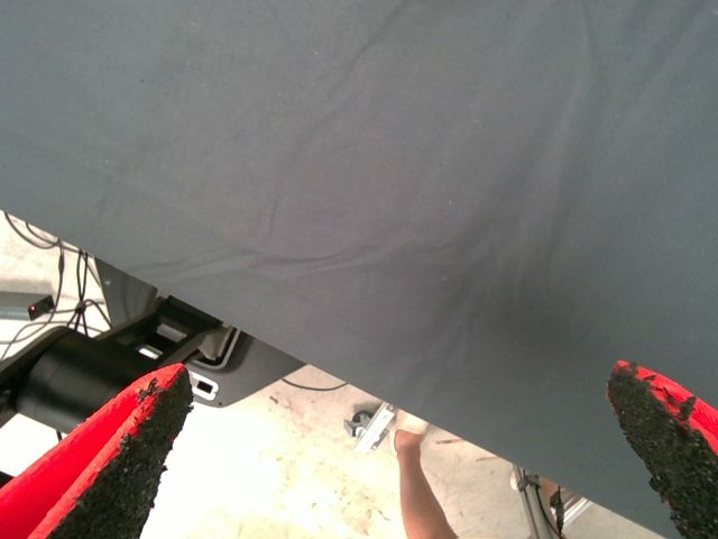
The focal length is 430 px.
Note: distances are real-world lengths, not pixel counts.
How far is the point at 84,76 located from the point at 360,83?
192 millimetres

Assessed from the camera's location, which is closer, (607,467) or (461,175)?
(461,175)

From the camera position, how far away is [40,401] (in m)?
0.547

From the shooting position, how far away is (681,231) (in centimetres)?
29.4

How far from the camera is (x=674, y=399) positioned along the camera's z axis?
0.259 ft

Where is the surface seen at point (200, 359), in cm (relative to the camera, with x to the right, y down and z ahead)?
(-38.6, 22.5, 100.1)

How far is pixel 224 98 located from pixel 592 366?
33.9 cm

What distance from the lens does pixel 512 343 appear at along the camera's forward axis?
336 millimetres

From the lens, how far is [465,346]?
0.340 meters

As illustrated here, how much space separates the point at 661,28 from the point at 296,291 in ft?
0.962

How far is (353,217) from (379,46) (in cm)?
11.4

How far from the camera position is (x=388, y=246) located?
12.60 inches

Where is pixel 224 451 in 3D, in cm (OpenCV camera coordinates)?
(-50.0, 66.9, 151.9)

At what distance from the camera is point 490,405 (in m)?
0.354

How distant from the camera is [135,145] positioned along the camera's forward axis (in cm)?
30.8

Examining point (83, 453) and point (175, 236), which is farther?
point (175, 236)

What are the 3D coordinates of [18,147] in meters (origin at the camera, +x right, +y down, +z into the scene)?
(-0.257, -0.086, 0.316)

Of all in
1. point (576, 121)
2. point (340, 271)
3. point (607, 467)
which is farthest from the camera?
point (607, 467)

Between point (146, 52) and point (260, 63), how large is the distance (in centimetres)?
7.8

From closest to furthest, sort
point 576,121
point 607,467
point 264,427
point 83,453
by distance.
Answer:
point 83,453 → point 576,121 → point 607,467 → point 264,427

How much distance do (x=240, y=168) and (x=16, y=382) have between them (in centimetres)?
47.1

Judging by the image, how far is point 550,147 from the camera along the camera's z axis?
11.22 inches

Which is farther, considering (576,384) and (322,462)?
(322,462)
